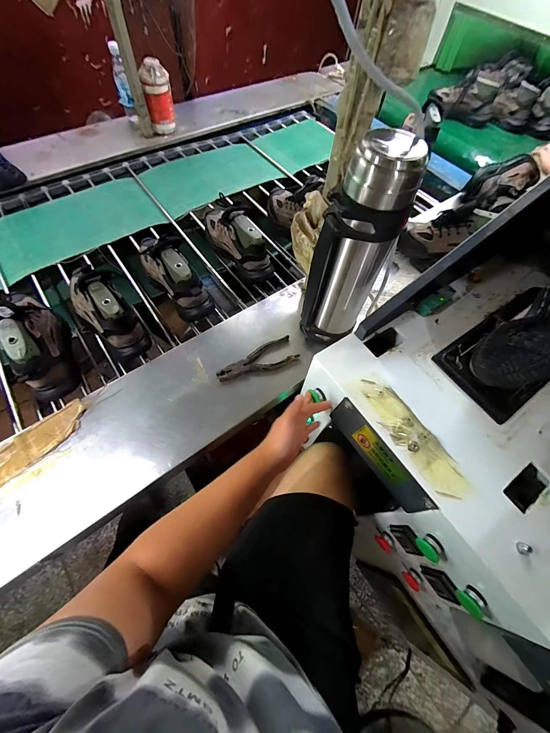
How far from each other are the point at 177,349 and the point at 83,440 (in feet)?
0.858

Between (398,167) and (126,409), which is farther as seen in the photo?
(126,409)

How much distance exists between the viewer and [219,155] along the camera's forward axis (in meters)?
1.203

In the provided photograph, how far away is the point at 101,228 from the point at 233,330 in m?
0.708

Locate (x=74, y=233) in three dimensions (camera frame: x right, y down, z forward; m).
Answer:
(-0.687, -0.457, 0.998)

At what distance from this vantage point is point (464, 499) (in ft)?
1.399

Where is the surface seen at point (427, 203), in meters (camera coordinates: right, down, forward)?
(0.568, -0.608, 1.086)

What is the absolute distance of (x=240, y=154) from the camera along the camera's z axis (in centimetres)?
119.9

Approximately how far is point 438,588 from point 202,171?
1442 millimetres

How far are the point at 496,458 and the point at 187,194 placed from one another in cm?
117.2

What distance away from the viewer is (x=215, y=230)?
84.8cm

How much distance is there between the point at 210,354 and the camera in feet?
2.221

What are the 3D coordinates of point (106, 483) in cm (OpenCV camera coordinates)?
(-31.3, 21.8, 54.1)

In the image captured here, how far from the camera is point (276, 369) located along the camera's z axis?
2.180 ft

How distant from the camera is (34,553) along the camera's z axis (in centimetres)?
48.6

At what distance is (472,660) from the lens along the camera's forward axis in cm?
66.1

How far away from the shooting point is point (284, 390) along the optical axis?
2.142ft

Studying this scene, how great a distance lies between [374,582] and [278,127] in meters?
2.025

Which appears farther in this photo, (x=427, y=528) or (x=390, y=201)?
(x=427, y=528)

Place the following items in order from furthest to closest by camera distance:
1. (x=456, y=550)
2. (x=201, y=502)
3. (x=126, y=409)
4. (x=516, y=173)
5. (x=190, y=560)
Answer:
1. (x=516, y=173)
2. (x=126, y=409)
3. (x=456, y=550)
4. (x=201, y=502)
5. (x=190, y=560)

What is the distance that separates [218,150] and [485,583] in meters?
1.581

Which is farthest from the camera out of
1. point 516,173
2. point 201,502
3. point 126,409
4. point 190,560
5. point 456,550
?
point 516,173

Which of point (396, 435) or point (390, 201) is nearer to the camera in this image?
point (390, 201)
